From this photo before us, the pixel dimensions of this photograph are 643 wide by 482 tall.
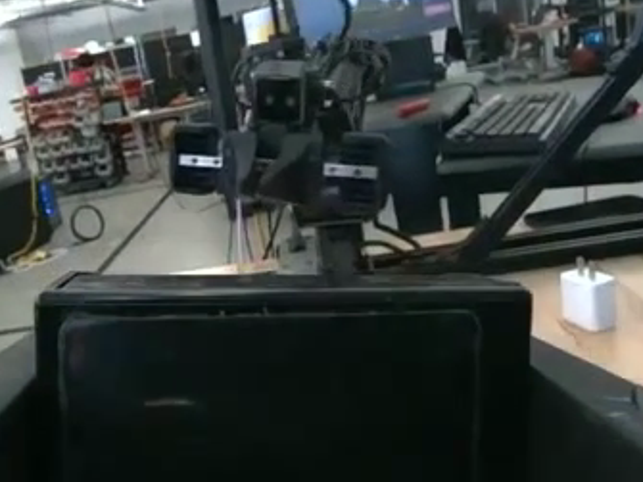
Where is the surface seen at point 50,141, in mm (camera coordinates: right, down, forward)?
(-2139, -790, 4625)

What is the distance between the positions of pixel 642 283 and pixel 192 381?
0.670 metres

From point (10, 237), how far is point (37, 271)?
29.6 centimetres

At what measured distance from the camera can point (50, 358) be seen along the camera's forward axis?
7.1 cm

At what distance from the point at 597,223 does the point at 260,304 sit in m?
0.775

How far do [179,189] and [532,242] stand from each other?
433 millimetres

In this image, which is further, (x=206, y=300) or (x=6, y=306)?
(x=6, y=306)

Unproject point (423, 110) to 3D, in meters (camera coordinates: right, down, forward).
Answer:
(0.166, -0.221, 1.089)

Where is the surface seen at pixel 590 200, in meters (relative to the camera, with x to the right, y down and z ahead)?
(0.345, -0.054, 0.884)

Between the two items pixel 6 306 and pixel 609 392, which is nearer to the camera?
pixel 609 392

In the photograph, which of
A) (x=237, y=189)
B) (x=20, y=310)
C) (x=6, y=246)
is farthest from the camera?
(x=6, y=246)

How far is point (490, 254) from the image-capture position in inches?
29.28

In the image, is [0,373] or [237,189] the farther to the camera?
[237,189]

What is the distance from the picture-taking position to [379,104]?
3.997ft

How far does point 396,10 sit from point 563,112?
0.385 metres

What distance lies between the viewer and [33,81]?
449.7 centimetres

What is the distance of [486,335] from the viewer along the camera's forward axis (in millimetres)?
82

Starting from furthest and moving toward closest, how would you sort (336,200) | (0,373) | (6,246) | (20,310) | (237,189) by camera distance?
(6,246) > (20,310) > (336,200) > (237,189) > (0,373)

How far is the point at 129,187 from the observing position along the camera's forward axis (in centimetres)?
485.5

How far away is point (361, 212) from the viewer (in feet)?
1.762

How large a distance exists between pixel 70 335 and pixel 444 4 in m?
1.521

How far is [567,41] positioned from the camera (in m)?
4.811

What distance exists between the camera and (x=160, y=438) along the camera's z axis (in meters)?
0.074
